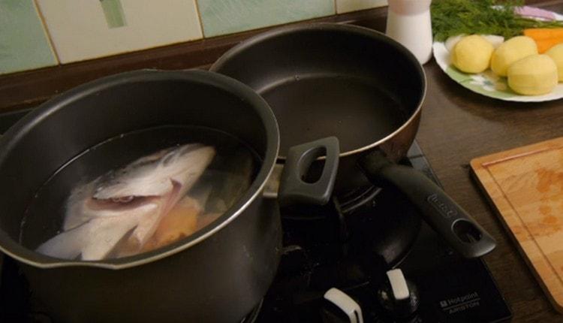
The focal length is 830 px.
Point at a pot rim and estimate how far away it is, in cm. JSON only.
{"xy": [334, 28], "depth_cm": 105.6}
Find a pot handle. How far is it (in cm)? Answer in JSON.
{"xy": [431, 205], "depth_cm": 78.7}
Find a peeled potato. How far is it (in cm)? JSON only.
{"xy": [533, 75], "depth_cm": 101.6}
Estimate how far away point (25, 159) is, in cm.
81.0
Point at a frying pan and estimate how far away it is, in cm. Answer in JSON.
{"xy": [353, 111], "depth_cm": 102.2}
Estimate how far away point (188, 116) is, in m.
0.878
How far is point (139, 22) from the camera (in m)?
1.055
